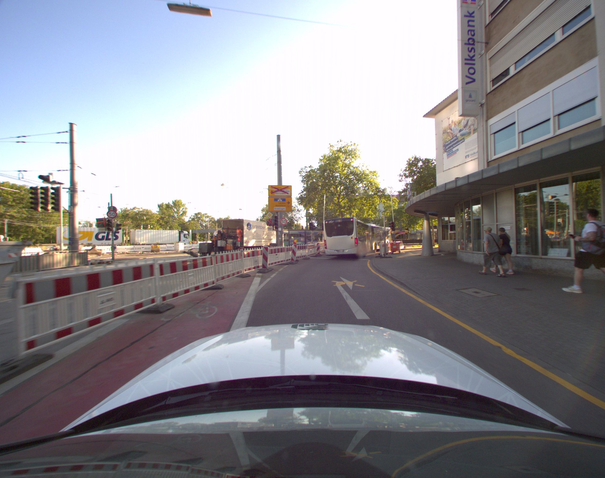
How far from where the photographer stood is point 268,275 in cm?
963

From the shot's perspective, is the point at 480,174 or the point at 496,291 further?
the point at 480,174

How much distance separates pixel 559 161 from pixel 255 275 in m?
9.89

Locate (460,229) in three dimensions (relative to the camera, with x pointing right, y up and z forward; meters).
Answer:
(7.92, 0.42, 11.64)

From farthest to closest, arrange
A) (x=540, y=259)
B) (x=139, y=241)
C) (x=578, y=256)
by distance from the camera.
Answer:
1. (x=139, y=241)
2. (x=540, y=259)
3. (x=578, y=256)

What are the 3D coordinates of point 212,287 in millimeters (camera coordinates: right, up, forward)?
(-2824, -1472, 6752)

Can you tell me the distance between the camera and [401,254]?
2046cm

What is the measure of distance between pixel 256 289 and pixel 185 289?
6.10 ft

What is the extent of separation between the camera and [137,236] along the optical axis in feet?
131

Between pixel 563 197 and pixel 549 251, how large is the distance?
173 centimetres

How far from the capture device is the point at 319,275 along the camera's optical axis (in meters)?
9.35

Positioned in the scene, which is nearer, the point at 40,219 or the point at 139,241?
the point at 139,241

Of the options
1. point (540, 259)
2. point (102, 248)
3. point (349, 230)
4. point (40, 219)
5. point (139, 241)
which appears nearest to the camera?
point (540, 259)

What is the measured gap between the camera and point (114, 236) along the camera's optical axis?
3762 cm

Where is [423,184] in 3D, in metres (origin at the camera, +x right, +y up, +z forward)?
(16.18, 7.25, 31.31)

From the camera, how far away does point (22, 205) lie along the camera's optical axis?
53.5 meters

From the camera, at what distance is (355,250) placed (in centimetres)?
1586

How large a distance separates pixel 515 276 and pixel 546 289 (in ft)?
5.83

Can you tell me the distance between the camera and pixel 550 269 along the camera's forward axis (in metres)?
7.07

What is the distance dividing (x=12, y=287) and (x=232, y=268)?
6915 millimetres

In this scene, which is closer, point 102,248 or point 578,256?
point 578,256

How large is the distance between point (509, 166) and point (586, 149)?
1.40 m

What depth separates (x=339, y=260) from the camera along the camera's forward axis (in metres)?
15.9
